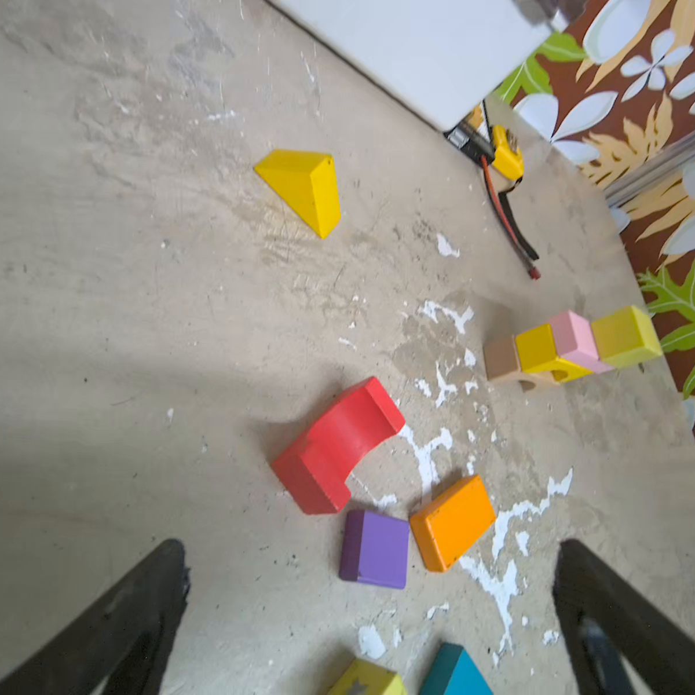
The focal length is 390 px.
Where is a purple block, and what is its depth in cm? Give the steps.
Location: (375, 541)
Opposite edges: (343, 544), (407, 552)
Size in pixels = √((407 - 343)² + (552 - 544)²) = 64 px
Real size ≈ 3.3 cm
Distance = focal length × real size / size in pixels = 390 × 3.3 / 64 = 20.1 cm
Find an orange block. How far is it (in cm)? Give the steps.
Location: (456, 519)
Opposite edges: (435, 499), (471, 546)
Size in pixels = √((471 - 435)² + (546 - 499)²) = 59 px
Real size ≈ 3.5 cm
Distance = focal length × real size / size in pixels = 390 × 3.5 / 59 = 23.1 cm
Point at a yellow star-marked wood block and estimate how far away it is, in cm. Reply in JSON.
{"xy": [364, 672], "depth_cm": 16.9}
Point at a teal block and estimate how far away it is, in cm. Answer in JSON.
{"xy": [456, 664], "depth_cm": 19.5}
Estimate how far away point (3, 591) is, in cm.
12.1
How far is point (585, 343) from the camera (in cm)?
27.5
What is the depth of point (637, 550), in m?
0.379
